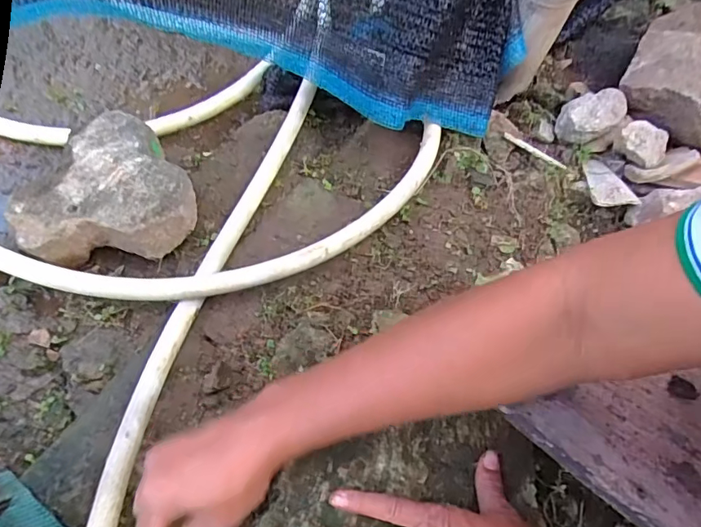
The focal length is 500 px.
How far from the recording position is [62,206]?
480 millimetres

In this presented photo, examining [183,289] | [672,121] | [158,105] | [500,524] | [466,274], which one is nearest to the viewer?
[500,524]

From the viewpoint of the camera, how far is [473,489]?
1.275 ft

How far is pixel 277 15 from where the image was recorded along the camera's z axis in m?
0.538

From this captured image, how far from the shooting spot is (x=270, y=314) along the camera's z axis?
485mm

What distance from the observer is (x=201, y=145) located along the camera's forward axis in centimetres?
61.8

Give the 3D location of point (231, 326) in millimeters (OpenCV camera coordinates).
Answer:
(-114, 60, 484)

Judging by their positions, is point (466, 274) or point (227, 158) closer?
point (466, 274)

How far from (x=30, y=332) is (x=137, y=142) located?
213mm

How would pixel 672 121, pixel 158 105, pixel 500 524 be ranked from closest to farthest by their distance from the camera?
pixel 500 524
pixel 672 121
pixel 158 105

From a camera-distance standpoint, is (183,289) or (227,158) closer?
(183,289)

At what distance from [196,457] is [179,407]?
0.143 m

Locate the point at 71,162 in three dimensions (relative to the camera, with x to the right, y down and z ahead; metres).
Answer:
(-0.284, -0.103, 0.514)

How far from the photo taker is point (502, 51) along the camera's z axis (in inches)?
21.01

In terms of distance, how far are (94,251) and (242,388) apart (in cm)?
21.0

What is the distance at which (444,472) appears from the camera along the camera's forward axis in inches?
15.38

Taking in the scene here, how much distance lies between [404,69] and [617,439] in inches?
14.15

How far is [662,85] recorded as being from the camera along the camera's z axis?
546 millimetres

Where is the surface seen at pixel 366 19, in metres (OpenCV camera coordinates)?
(0.016, -0.239, 0.494)

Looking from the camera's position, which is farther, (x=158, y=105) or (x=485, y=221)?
(x=158, y=105)

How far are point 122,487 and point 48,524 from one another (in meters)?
0.077

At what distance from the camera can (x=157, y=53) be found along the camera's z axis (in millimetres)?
680

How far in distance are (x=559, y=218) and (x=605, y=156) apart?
104mm
